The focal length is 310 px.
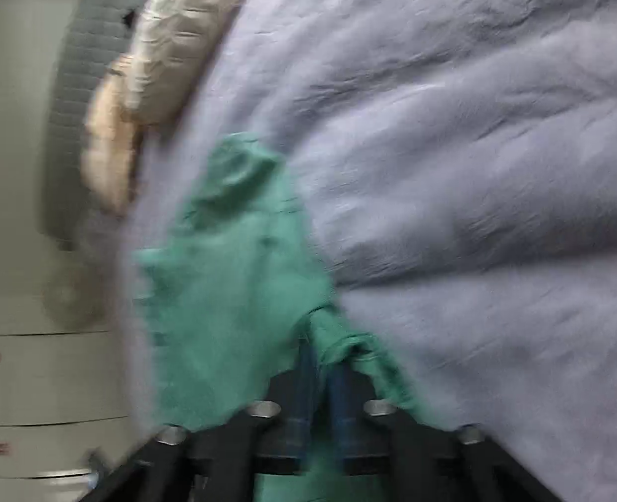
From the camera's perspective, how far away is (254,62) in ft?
0.778

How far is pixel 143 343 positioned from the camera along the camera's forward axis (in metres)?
0.628

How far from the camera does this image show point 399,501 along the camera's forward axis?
4.3 centimetres

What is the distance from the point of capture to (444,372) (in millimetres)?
105

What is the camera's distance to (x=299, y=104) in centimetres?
18.7

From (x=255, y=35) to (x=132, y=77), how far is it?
23.2 cm

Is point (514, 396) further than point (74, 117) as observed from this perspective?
No

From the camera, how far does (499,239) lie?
0.094m

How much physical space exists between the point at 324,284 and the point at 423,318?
0.050m

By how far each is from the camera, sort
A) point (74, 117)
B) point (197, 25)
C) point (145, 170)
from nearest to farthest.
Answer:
point (197, 25)
point (145, 170)
point (74, 117)

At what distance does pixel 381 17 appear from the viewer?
136 millimetres

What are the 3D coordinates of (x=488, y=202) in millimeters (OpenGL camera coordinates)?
(64, 18, -95)

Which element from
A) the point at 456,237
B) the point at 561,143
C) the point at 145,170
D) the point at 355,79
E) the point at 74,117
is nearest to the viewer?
the point at 561,143

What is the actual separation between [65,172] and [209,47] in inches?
65.46

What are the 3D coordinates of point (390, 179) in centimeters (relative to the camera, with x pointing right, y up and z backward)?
(3.7, 3.3, -13.5)

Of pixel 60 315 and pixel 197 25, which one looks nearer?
pixel 197 25

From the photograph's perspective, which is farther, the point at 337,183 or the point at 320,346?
the point at 337,183

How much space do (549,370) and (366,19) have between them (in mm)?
197

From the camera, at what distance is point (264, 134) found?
8.55 inches

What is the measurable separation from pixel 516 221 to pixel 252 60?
25.4cm

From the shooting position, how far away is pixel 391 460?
2.22 inches

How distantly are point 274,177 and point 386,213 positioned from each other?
0.289 feet

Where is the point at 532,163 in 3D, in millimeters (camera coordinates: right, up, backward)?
(78, 32, -84)
